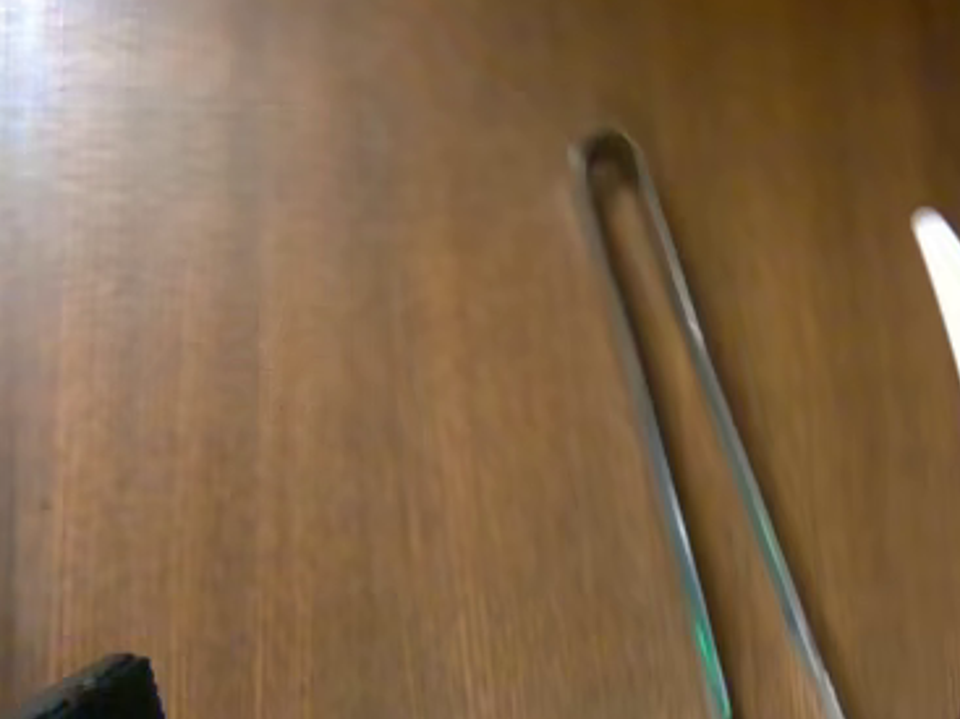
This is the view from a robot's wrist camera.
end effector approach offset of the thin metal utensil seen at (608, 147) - 8 in
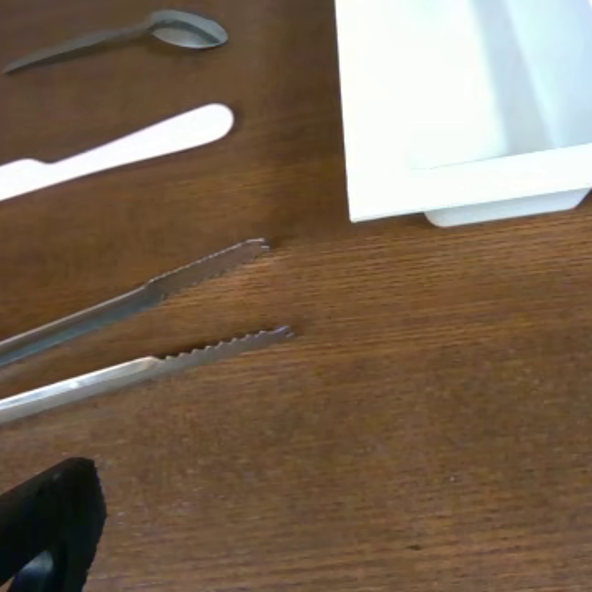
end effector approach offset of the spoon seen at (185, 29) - 10 in
